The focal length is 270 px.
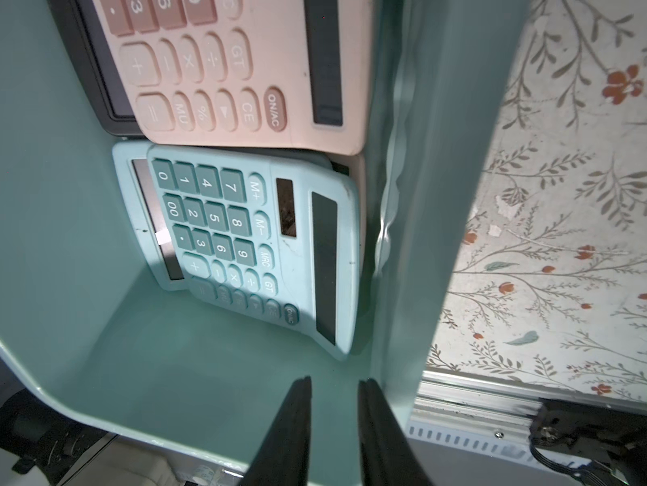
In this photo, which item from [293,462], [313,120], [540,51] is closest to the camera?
[293,462]

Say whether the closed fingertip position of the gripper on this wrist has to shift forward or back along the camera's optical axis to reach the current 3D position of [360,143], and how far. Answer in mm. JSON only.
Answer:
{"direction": "forward", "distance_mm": 20}

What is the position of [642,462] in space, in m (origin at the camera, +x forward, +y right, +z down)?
(0.242, 0.298, 0.191)

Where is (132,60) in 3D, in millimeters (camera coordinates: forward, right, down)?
(147, -100, -89)

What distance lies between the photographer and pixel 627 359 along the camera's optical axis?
0.226 meters

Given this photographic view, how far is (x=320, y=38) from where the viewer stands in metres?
0.105

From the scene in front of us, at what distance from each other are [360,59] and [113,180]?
0.598 ft

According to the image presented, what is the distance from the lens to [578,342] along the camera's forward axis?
9.08 inches

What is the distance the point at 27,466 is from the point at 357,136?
0.411m

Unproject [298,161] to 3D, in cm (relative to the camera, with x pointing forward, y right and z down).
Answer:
(13.8, -1.2, -3.8)

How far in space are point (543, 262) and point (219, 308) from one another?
257 millimetres

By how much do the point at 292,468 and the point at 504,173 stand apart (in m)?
0.200

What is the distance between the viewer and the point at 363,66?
10.0cm

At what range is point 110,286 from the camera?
201 mm

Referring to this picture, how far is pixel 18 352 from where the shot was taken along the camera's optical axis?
0.518 feet

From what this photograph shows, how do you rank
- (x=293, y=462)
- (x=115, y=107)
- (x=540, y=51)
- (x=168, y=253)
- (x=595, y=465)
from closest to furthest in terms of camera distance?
(x=293, y=462), (x=540, y=51), (x=115, y=107), (x=168, y=253), (x=595, y=465)

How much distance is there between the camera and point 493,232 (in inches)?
8.01

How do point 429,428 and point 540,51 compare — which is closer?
point 540,51

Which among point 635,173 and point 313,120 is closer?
point 313,120

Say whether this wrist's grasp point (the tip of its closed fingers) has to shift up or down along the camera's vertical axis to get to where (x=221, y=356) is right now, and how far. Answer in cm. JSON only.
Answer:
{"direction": "down", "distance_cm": 2.4}

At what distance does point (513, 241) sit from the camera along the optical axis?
0.203 m

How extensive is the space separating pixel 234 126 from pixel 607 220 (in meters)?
0.250

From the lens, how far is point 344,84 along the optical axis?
10.7 centimetres

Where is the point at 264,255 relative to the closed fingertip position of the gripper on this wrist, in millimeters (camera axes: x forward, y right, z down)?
(77, -42, -42)

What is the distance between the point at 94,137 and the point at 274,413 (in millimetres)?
193

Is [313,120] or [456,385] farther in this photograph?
[456,385]

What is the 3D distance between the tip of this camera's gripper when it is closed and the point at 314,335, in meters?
0.091
